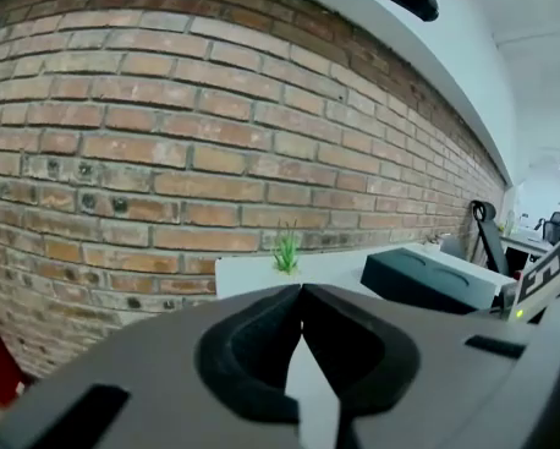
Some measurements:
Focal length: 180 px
Q: Depth reading at pixel (x=257, y=250) in cm? Roughly is fine. Leave out the unit.
A: 44
Q: If I'm looking through this camera, how far away is pixel (x=276, y=119) in cm? Roughly is fine. Leave out the unit.
A: 36
Q: Say the depth of pixel (x=214, y=195). In cm, please. Roughly is fine. Leave out the unit.
A: 37
Q: What depth would a depth sensor at the camera report for pixel (x=362, y=55) in cm? Roughly is fine. Leave out the unit.
A: 37
Q: Would pixel (x=245, y=240) be more than 30 cm from the camera in this shot?
A: Yes
